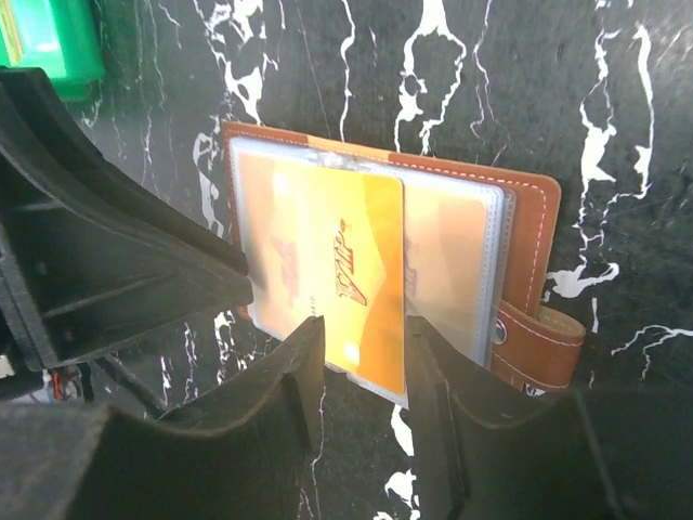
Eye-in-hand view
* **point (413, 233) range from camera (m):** 0.156
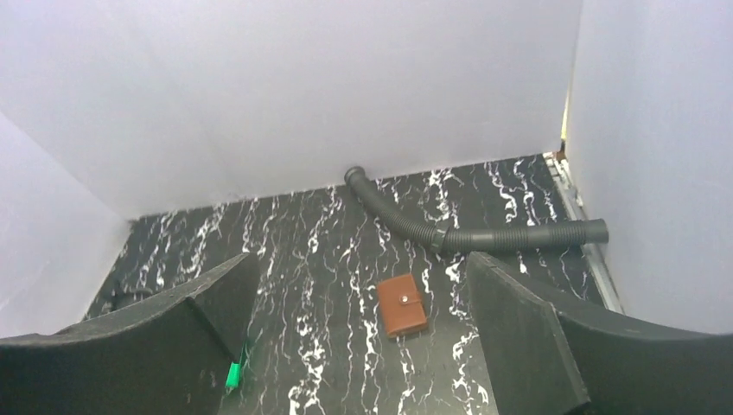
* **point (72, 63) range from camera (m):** 0.747
